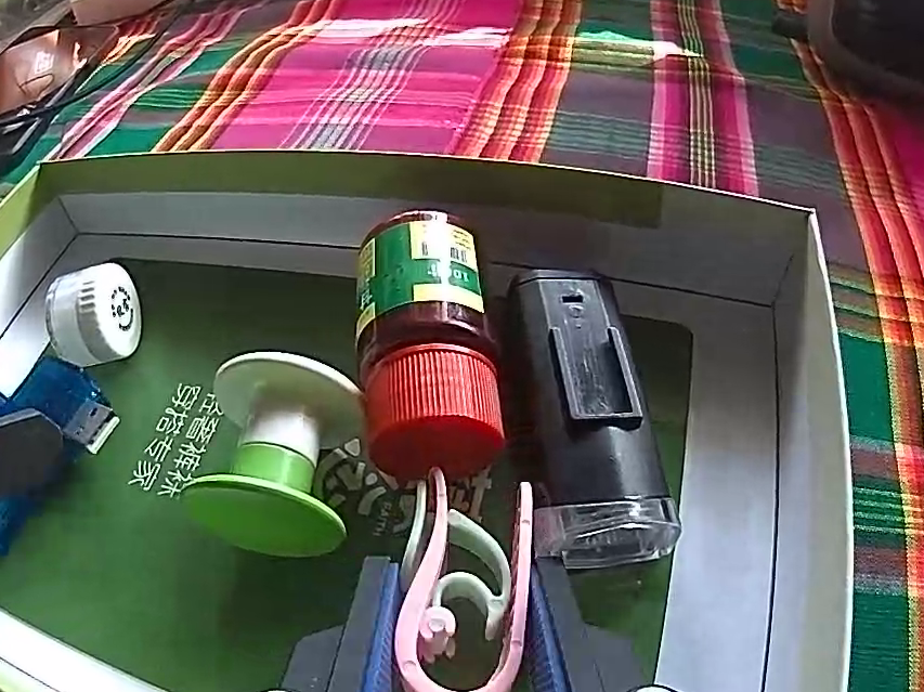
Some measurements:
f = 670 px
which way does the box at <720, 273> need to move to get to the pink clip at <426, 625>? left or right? Left.
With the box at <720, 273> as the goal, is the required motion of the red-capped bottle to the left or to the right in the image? Right.
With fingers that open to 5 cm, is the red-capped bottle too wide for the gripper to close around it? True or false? False.
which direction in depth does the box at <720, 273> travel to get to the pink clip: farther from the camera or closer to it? Closer.
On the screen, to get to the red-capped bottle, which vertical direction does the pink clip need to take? Up.
